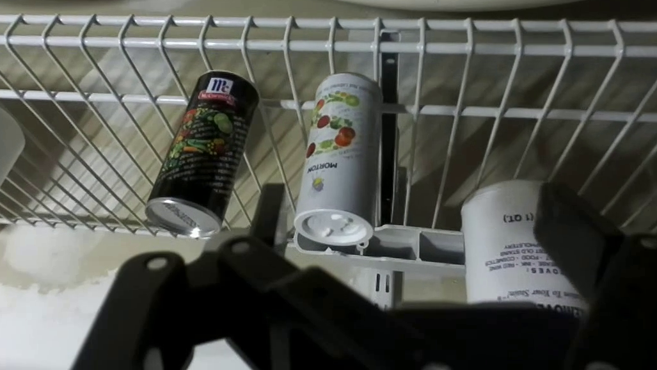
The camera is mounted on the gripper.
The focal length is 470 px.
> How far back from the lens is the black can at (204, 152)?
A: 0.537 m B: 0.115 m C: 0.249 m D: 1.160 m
C
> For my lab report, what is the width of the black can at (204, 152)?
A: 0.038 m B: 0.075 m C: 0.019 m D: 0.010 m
A
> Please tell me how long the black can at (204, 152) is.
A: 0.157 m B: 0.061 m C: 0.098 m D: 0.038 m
C
